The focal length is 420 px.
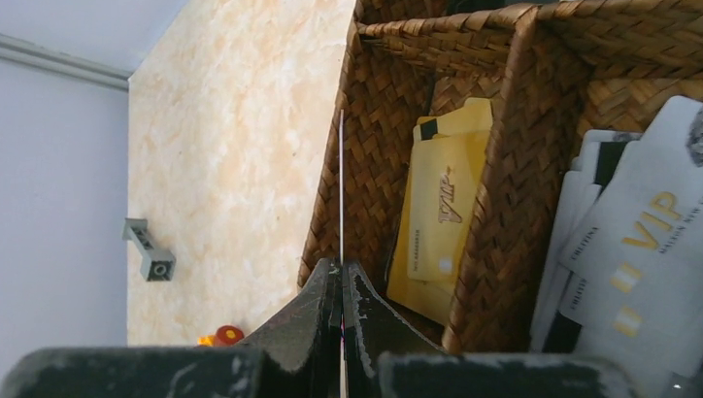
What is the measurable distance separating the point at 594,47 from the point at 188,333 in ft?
1.61

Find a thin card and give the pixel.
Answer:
(341, 187)

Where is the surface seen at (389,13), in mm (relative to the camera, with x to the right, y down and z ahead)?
(21, -101, 231)

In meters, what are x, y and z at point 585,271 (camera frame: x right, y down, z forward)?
(0.107, 0.033, 0.189)

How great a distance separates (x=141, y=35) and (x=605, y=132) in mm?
719

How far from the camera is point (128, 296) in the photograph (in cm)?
65.6

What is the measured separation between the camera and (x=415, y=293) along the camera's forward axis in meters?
0.26

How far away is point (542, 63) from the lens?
168mm

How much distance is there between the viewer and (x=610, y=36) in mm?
158

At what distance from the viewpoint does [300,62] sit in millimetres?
386

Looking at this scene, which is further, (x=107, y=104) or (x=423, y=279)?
(x=107, y=104)

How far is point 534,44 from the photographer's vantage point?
0.520ft

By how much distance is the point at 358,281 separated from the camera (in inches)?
4.57

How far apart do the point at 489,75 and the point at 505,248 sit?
0.357 feet

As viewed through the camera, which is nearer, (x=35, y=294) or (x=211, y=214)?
(x=211, y=214)

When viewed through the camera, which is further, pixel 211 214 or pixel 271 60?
pixel 211 214

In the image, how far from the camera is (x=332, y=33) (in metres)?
0.36

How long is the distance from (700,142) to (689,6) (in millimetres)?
66
